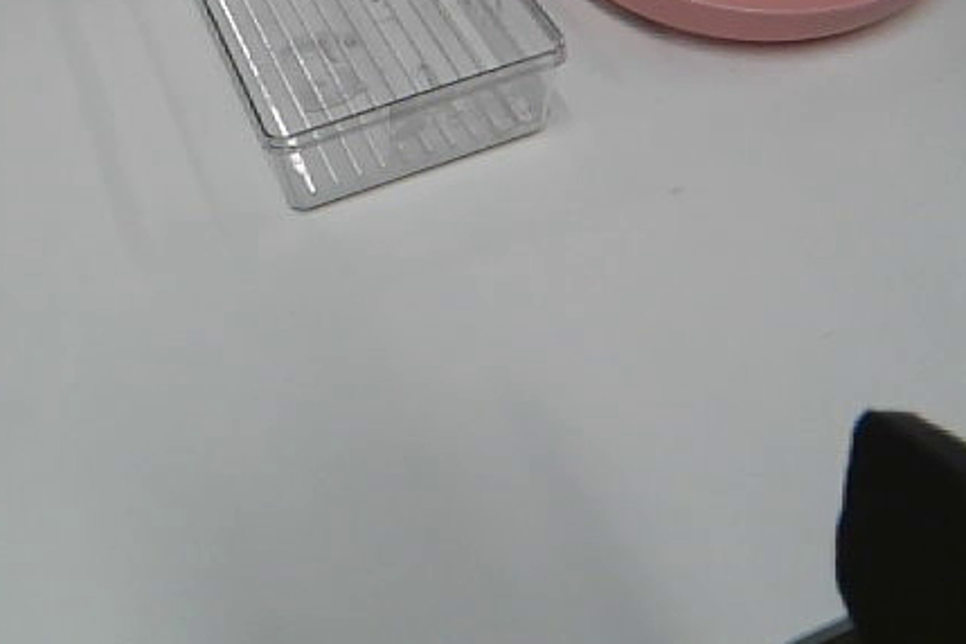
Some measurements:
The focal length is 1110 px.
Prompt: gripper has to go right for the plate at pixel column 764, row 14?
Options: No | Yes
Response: Yes

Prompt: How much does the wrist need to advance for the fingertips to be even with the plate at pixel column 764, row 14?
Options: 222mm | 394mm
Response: 394mm

